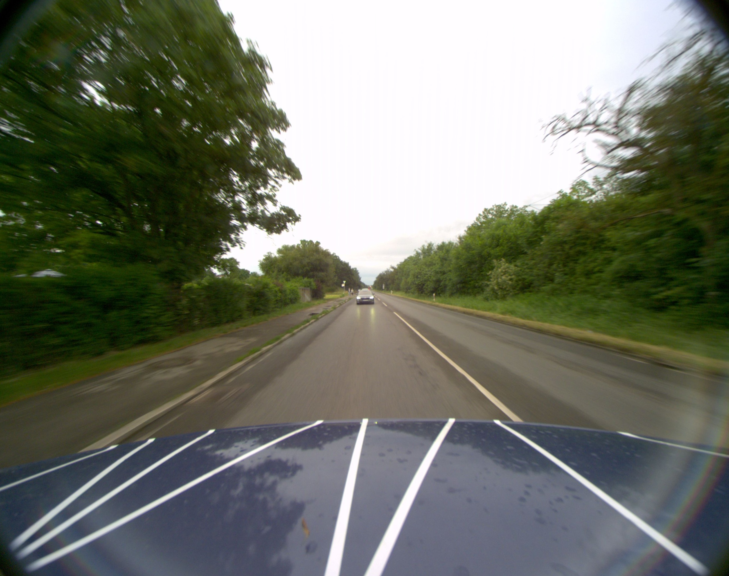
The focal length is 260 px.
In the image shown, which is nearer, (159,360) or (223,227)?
(159,360)

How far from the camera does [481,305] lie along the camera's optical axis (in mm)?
17859

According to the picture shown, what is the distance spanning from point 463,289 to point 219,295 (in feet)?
78.4

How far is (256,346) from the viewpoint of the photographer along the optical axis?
753 cm

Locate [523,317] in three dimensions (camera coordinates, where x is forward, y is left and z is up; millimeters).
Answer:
(12728, -7828, -1345)

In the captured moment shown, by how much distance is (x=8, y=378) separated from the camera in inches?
183

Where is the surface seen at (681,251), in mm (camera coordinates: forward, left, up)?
(8766, -10816, 1358)

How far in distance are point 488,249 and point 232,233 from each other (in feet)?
69.4

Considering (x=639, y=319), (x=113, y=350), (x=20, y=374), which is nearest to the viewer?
(x=20, y=374)

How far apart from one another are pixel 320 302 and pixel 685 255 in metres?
24.7

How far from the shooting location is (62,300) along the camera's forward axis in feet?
18.9

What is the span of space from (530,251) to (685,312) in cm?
1190

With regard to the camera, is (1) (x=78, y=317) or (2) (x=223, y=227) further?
(2) (x=223, y=227)

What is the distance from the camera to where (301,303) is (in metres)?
24.3

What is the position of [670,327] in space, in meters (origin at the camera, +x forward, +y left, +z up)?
(8.34, -9.93, -1.19)

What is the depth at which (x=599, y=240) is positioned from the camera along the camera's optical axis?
1393 centimetres

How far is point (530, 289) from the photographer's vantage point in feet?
60.8

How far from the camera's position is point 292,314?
16.5m

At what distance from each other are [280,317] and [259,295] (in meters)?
1.78

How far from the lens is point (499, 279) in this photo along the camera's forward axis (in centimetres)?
2079

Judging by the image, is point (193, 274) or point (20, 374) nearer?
point (20, 374)

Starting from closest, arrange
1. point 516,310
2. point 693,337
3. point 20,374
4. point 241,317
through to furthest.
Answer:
point 20,374 < point 693,337 < point 241,317 < point 516,310

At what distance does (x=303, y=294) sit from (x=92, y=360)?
20362mm
